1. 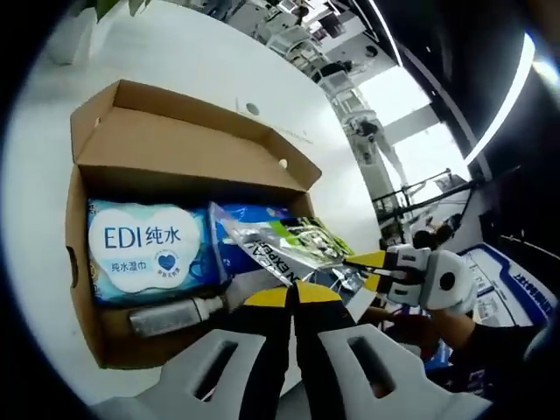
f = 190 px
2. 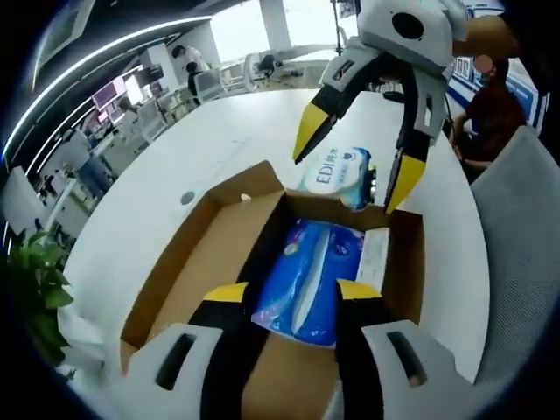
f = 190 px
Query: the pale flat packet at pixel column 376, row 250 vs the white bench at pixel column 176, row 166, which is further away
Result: the white bench
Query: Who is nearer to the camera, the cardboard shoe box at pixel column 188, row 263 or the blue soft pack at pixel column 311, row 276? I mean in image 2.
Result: the blue soft pack
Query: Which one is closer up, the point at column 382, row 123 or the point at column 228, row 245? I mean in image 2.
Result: the point at column 228, row 245
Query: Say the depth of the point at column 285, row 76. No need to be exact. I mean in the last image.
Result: 364 cm
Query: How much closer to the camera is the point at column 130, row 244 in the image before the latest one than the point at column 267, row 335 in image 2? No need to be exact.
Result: 7 cm
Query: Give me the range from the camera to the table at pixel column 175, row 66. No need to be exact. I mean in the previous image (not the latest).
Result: 26 cm
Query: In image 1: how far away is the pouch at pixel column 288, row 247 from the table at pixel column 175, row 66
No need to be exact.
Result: 42 cm
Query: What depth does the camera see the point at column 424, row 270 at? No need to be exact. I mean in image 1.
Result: 19 cm
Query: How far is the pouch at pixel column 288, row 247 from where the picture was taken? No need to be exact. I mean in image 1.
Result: 17 cm
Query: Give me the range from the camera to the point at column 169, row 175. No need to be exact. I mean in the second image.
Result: 45 cm
